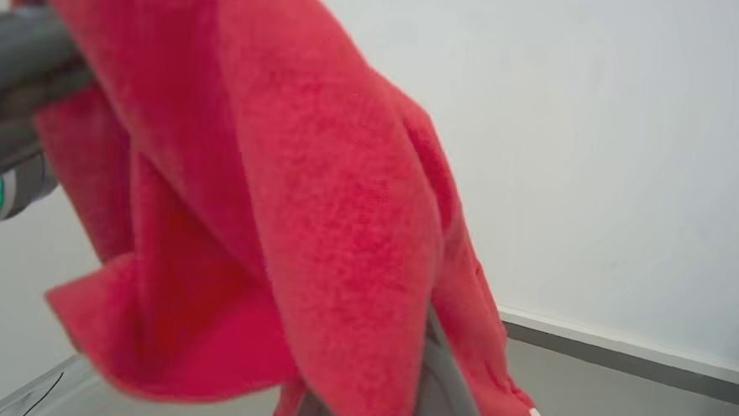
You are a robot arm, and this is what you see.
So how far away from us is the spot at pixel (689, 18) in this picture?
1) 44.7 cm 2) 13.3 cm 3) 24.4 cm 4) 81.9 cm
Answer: 1)
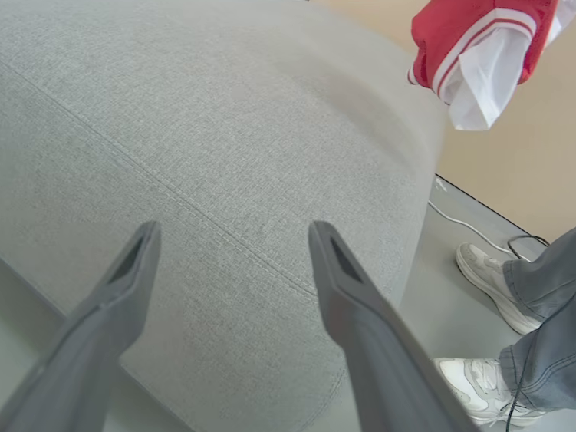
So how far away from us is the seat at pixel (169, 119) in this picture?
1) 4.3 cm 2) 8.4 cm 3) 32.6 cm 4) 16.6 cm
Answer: 3)
